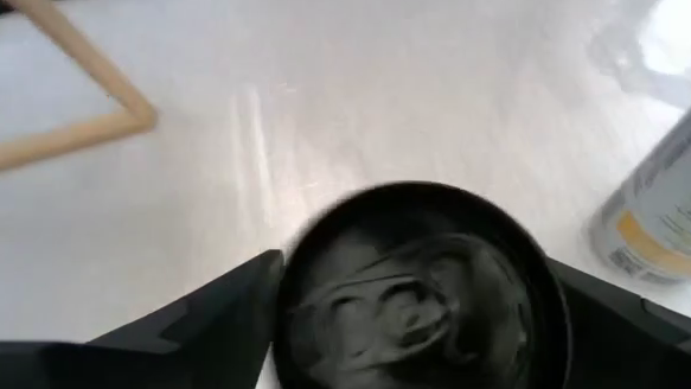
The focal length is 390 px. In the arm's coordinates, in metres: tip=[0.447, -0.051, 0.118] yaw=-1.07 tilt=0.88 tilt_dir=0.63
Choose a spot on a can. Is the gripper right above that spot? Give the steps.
Can: pixel (661, 225)
Spot straight below the gripper: (413, 340)
Error right in the image ≈ 0.111 m
Error up in the image ≈ 0.032 m
Image right, in the arm's axes = (cos(yaw), sin(yaw)) = (cos(-1.07), sin(-1.07)) = (0.480, -0.877)
Image up, in the arm's axes = (-sin(yaw), cos(yaw)) = (0.877, 0.480)
Move = error right × image right + error up × image up = 0.111 × (0.480, -0.877) + 0.032 × (0.877, 0.480) = (0.081, -0.082) m
New position = tip + move = (0.447, -0.051) + (0.081, -0.082) = (0.528, -0.133) m
Length of the move = √(0.081² + (-0.082)²) = 0.115 m
Lined up (within 0.02 m)? 0.115 ≥ 0.02, so no
